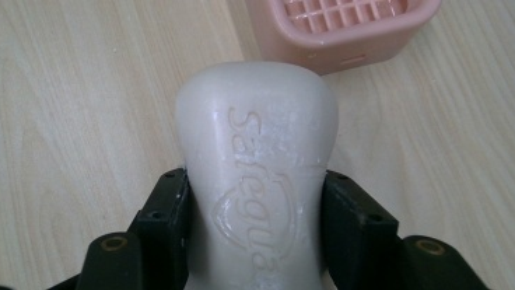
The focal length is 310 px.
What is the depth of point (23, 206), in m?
0.163
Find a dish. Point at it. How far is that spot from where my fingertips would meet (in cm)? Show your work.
Where the fingertips would meet: pixel (246, 185), depth ≈ 11.2 cm
Dish: pixel (337, 31), depth ≈ 14.3 cm
Ahead = object depth - fingertip depth = 14.3 - 11.2 = 3.1 cm
Right of the fingertips ≈ 4.6 cm
Down from the fingertips ≈ -7.1 cm
Straight-line distance = √(ahead² + right² + down²) = √(3.1² + 4.6² + (-7.1)²) = 9.0 cm
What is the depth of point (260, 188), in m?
0.072
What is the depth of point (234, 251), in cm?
7.1
